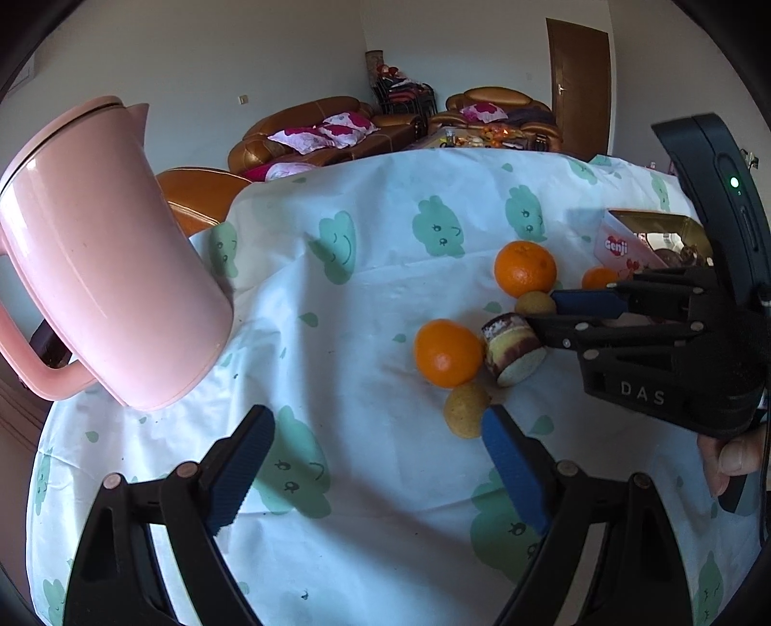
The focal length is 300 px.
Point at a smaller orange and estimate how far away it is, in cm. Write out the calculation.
Position in the image: (448, 353)
Endpoints: (414, 338), (478, 369)
Apparent span = √((478 - 414)² + (369 - 338)²) = 71 px
Actual span ≈ 3.7 cm
Distance from the camera = focal length · actual span / apparent span = 300 · 3.7 / 71 = 15.6 cm
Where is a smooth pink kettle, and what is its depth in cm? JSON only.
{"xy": [132, 316], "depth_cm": 14.2}
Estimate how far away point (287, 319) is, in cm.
19.0
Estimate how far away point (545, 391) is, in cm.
14.7
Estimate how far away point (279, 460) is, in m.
0.135
